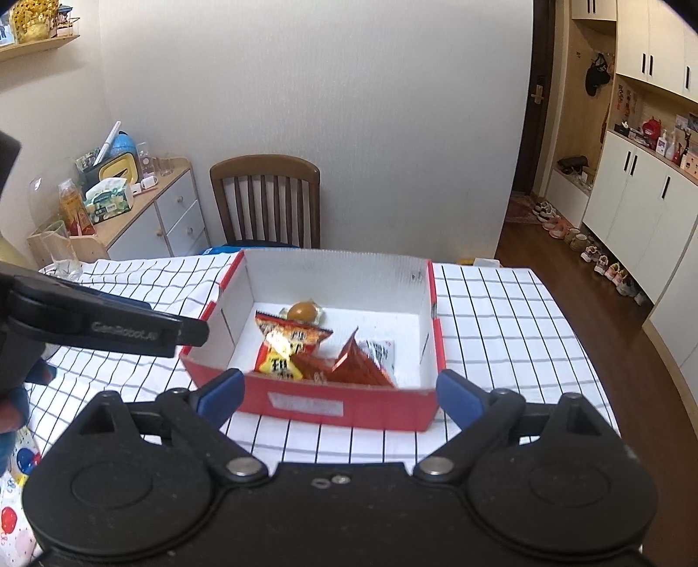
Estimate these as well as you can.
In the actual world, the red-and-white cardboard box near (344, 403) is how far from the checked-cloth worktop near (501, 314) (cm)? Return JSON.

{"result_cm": 33}

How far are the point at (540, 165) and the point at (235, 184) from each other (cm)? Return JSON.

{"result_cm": 270}

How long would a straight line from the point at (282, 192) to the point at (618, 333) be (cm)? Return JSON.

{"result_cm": 193}

